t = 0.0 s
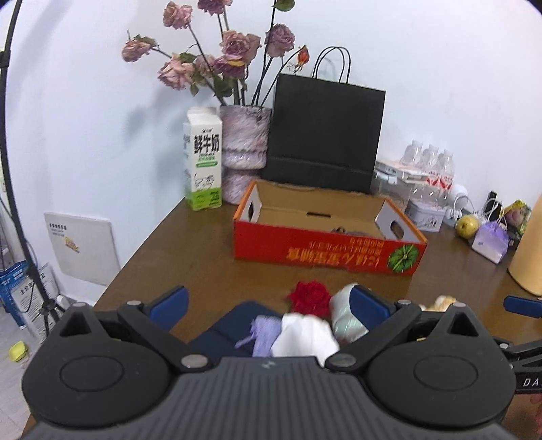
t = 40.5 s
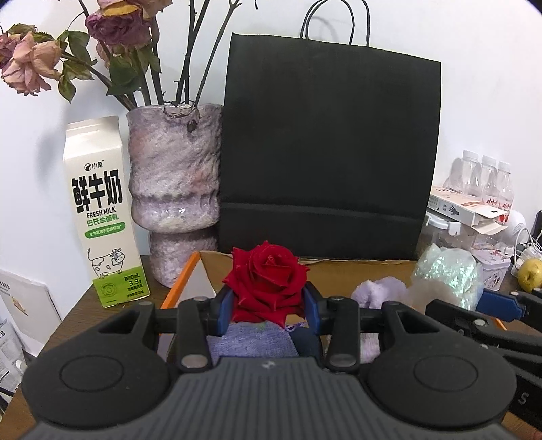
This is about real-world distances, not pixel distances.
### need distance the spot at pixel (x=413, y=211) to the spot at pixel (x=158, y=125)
31.0 centimetres

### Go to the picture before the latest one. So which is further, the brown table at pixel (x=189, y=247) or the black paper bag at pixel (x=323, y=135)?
the black paper bag

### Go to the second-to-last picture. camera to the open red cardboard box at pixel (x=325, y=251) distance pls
38.9 centimetres

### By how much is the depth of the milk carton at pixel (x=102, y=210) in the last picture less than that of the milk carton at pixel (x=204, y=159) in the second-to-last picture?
28.9 centimetres

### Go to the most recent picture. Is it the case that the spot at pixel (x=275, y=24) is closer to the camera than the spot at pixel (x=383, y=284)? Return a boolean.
false

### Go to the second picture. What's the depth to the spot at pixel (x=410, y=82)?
21.9 centimetres

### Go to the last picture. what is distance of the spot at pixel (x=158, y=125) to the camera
23.4 centimetres

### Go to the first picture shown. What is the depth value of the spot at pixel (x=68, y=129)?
64.2 centimetres

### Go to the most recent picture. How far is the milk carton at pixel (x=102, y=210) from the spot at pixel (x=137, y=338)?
23.2 centimetres

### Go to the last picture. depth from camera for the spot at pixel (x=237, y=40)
22.3 centimetres

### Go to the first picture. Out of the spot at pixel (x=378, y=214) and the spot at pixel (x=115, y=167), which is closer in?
the spot at pixel (x=378, y=214)

